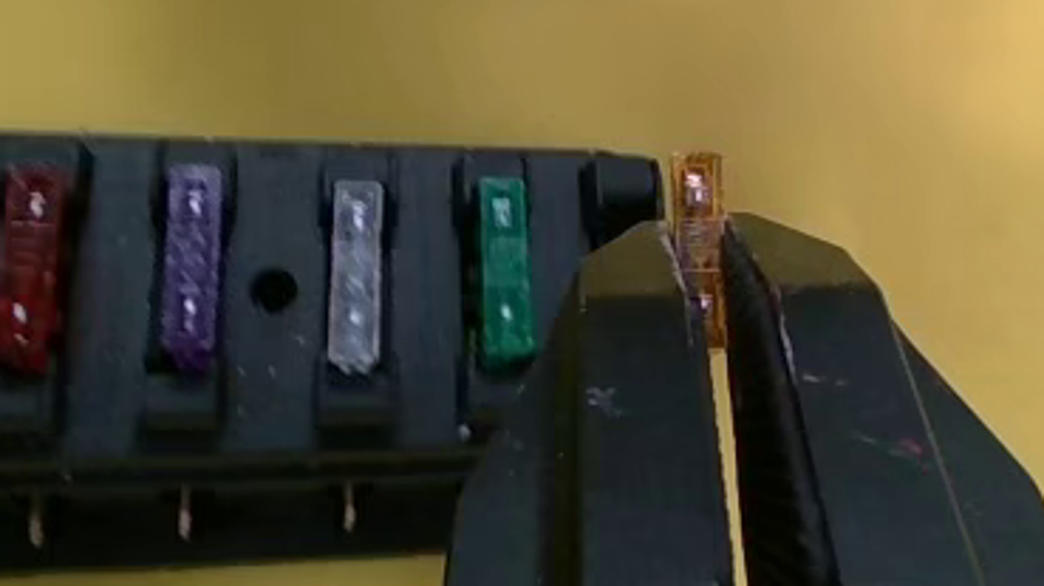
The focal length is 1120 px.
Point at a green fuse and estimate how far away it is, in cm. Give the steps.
Location: (507, 335)
Edge pixels: (507, 179), (507, 366)
Span in the image = 366 - 179 = 187 px
Real span ≈ 2.1 cm
Depth = focal length * real span / span in the image = 1120 * 2.1 / 187 = 12.6 cm
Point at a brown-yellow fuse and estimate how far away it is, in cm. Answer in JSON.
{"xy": [697, 199], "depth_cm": 11.3}
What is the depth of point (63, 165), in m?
0.118
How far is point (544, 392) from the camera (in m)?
0.074
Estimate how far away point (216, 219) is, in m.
0.118
